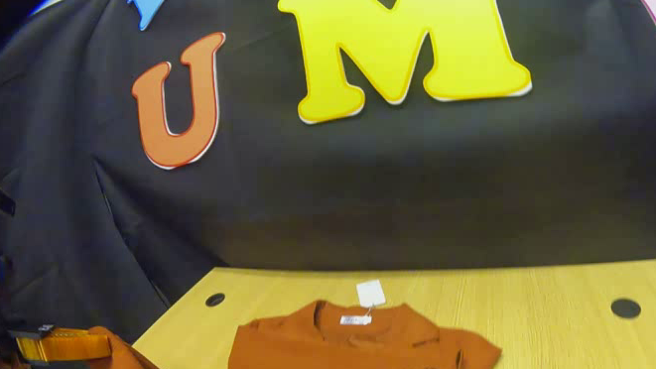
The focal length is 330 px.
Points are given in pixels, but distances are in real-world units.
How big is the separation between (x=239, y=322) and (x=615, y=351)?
0.635 meters

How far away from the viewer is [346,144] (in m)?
0.517

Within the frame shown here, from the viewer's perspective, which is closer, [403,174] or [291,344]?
[291,344]

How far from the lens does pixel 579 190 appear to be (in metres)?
0.381

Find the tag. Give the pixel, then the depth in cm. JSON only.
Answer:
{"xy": [369, 292], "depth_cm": 53.8}

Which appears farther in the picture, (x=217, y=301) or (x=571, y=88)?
(x=217, y=301)

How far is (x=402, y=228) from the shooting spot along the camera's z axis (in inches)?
21.45

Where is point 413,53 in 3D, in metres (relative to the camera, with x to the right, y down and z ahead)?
(0.110, -0.227, 0.424)

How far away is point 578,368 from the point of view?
226 millimetres

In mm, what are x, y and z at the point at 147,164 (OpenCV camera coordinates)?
(-468, -84, 719)

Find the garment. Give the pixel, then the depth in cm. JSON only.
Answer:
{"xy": [328, 356], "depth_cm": 36.8}

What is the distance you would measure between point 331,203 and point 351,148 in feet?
0.412

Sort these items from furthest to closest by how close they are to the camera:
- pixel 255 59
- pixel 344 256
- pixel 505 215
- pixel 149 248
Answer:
pixel 149 248 > pixel 344 256 > pixel 255 59 > pixel 505 215

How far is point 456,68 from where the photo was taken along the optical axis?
0.404 metres

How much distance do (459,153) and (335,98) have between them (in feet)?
0.719

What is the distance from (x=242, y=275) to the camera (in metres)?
0.752

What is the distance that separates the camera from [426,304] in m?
0.464

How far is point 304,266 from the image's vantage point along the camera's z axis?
690 mm

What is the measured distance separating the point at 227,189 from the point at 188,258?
1.101 ft
